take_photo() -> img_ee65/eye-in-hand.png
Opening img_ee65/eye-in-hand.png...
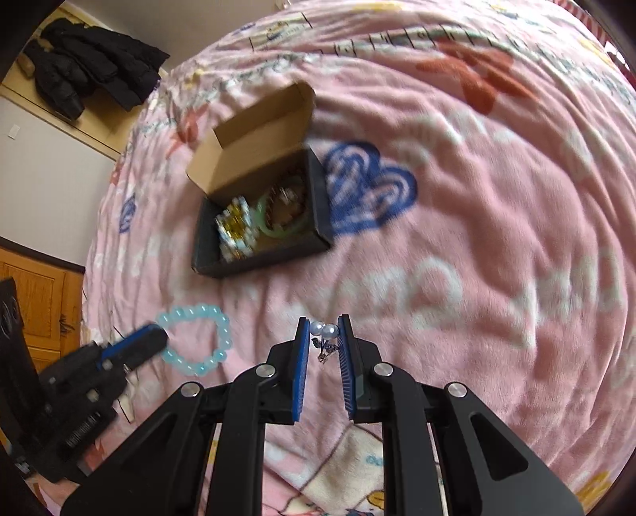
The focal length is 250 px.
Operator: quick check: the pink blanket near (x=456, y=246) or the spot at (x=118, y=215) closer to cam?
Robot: the pink blanket near (x=456, y=246)
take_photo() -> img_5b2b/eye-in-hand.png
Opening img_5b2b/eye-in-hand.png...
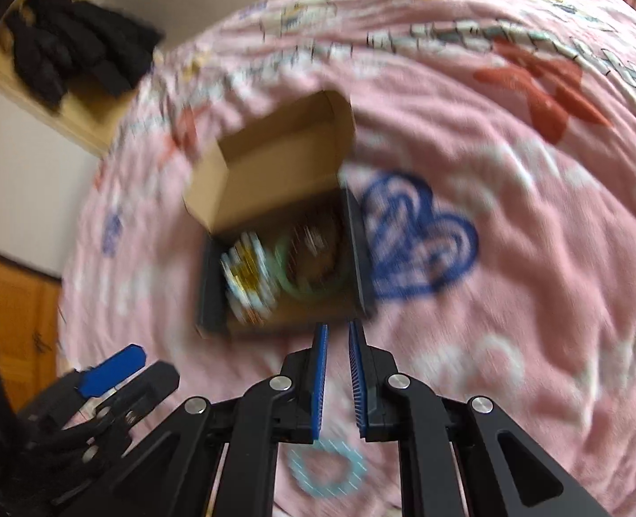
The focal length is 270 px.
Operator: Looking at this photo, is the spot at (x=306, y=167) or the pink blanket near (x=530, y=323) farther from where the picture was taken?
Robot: the spot at (x=306, y=167)
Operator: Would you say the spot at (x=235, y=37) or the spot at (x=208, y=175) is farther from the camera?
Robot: the spot at (x=235, y=37)
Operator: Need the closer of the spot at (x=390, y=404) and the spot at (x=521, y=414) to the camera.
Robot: the spot at (x=390, y=404)
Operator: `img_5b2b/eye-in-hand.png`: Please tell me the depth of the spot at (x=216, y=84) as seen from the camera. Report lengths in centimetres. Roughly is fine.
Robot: about 41 centimetres
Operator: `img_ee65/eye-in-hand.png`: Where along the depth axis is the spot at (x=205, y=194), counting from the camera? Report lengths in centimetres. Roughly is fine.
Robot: about 27 centimetres
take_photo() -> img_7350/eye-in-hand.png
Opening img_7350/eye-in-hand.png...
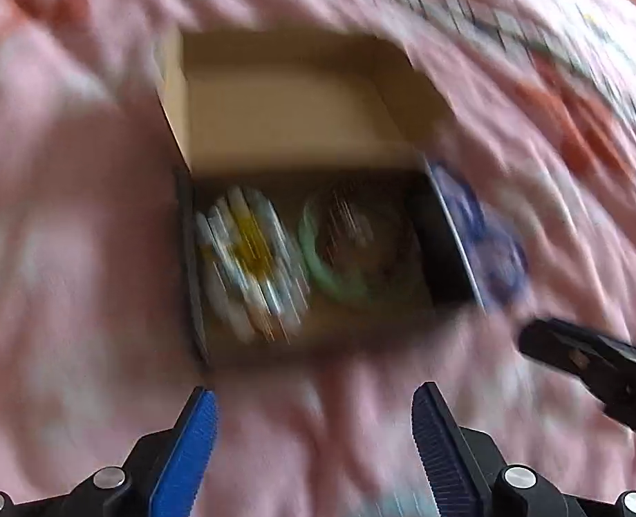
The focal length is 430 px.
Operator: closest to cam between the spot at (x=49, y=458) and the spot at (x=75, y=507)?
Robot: the spot at (x=75, y=507)
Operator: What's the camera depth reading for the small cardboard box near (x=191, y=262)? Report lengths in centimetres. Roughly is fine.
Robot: about 19 centimetres
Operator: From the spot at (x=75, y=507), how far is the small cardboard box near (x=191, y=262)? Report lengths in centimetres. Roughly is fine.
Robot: about 14 centimetres
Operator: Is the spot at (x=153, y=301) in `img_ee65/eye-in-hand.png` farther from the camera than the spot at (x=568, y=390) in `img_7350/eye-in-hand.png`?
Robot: yes
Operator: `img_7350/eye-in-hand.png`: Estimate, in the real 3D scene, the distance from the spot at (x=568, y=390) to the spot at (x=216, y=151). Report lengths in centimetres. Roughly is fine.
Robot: about 28 centimetres
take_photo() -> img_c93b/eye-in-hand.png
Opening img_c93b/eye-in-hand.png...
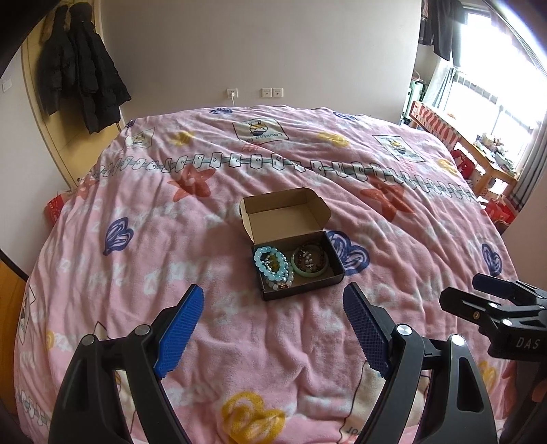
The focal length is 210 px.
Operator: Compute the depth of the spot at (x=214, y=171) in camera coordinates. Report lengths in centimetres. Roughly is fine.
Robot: about 56 centimetres
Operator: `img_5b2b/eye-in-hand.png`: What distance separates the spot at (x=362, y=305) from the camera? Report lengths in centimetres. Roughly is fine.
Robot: about 16 centimetres
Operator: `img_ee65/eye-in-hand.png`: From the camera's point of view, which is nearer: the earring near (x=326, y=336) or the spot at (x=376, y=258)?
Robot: the earring near (x=326, y=336)
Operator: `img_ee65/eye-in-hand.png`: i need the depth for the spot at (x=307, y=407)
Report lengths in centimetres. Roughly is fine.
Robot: about 20 centimetres
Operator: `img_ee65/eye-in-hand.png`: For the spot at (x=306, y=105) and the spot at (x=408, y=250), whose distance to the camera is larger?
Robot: the spot at (x=306, y=105)
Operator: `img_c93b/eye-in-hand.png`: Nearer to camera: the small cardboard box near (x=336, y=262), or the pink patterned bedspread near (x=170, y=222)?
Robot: the small cardboard box
